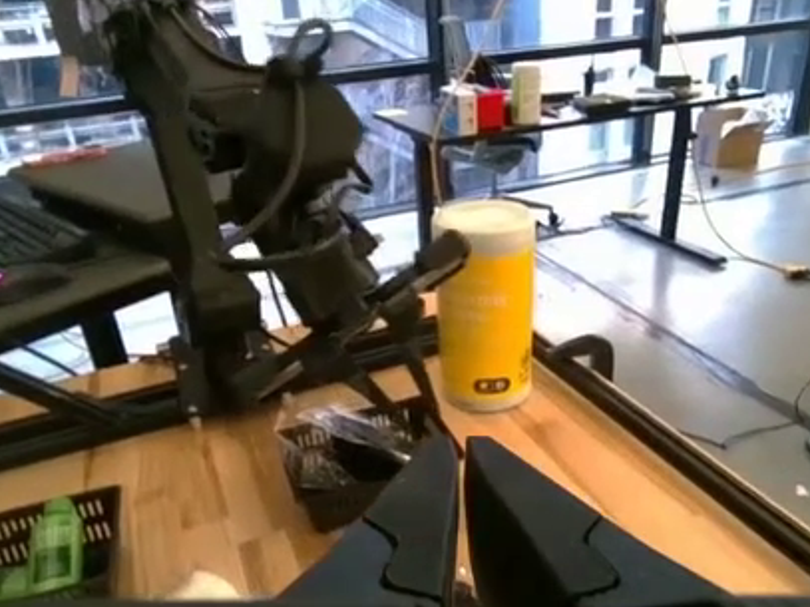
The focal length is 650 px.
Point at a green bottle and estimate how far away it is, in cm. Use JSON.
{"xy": [56, 560], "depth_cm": 50.3}
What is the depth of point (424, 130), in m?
2.434
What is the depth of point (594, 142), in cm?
427.2
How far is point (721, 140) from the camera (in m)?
4.262
